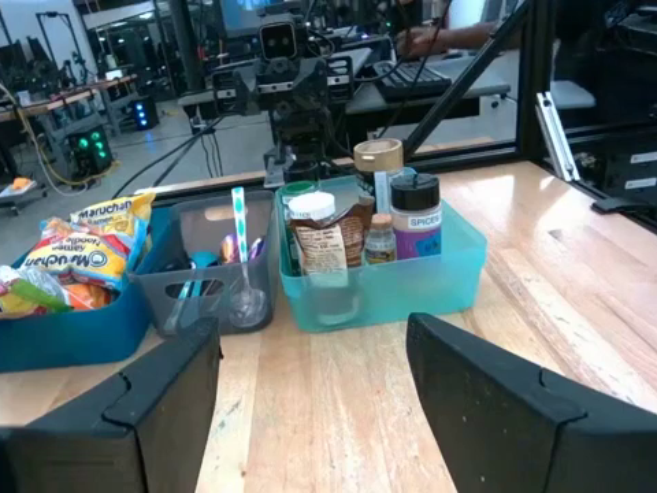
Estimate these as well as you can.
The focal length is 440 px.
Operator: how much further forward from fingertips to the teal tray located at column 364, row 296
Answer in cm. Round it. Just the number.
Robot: 26
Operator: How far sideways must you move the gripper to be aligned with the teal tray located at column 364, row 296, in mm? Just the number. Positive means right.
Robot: 74
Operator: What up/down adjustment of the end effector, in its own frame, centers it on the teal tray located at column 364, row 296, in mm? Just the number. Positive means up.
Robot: -116
